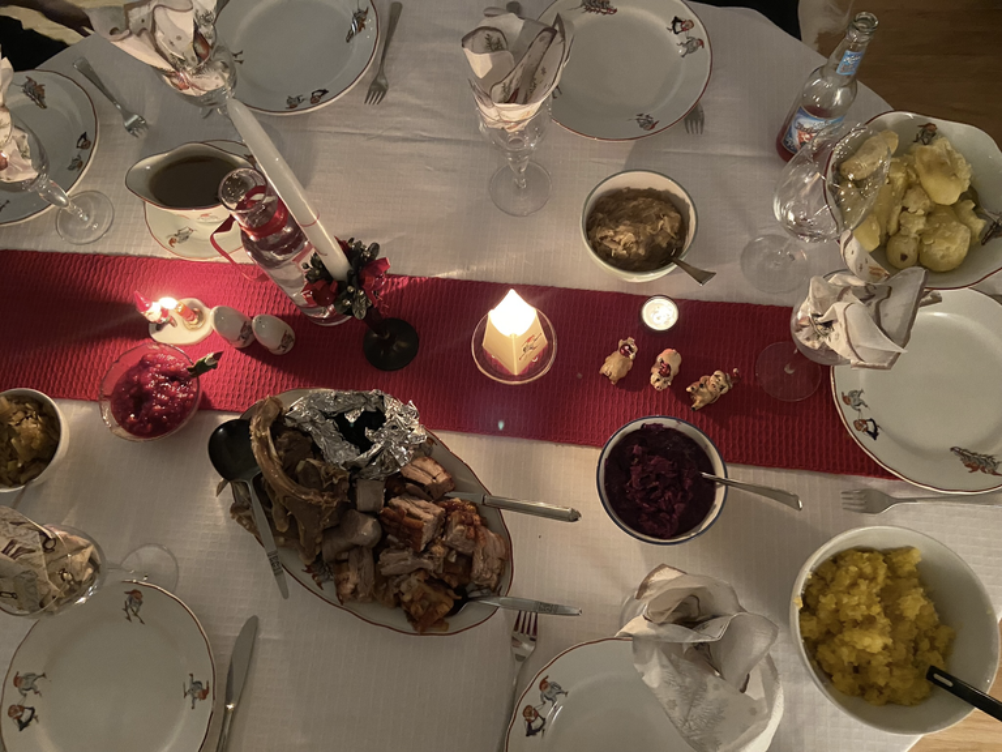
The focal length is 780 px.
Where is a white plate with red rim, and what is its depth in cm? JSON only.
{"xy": [397, 614], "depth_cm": 87.0}
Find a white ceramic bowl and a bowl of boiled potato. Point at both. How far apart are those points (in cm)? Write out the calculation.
White ceramic bowl: at (951, 612), depth: about 84.4 cm
Bowl of boiled potato: at (937, 201), depth: about 88.3 cm
Difference in the image plane: about 45.6 cm
Depth difference = 88.3 - 84.4 = 3.9 cm
Distance = sqrt(difference in the image plane^2 + depth difference^2) = sqrt(45.6^2 + 3.9^2) = 45.8 cm
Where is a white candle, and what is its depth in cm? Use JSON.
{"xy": [287, 188], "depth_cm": 74.3}
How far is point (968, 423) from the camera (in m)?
0.929
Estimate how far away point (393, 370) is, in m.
1.001
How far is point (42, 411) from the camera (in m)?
0.964
